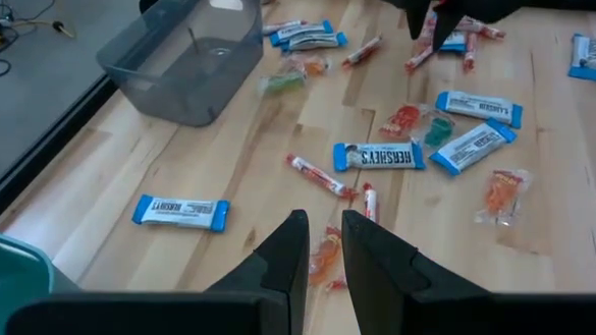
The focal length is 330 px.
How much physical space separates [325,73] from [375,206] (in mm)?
216

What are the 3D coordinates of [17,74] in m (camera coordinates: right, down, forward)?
(-1.785, -0.591, 2.062)

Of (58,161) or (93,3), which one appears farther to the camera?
(93,3)

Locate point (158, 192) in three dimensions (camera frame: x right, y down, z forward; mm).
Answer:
(-151, 28, 355)

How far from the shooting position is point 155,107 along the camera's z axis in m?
0.402

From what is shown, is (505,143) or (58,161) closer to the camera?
(505,143)

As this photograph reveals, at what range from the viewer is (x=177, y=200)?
33.7 centimetres

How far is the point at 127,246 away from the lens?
31.9cm

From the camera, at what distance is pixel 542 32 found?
47.1cm

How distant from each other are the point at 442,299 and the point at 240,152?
0.343m

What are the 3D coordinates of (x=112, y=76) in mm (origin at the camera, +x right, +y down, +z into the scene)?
(-215, -105, 378)

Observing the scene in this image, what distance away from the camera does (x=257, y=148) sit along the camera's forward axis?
381 mm

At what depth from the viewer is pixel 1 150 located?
1660mm

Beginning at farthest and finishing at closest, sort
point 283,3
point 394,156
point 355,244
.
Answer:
point 283,3, point 394,156, point 355,244

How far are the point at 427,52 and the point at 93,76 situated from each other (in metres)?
2.120

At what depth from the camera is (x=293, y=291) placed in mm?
63

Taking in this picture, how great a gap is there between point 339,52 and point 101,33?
245.4cm

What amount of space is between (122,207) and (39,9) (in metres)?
3.191

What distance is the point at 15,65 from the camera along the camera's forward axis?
2.128 m

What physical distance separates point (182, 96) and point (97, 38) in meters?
2.414

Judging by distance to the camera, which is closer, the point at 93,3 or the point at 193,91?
the point at 193,91

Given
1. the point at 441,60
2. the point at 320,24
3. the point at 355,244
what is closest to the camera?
the point at 355,244

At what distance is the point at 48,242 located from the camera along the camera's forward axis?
1.074 feet
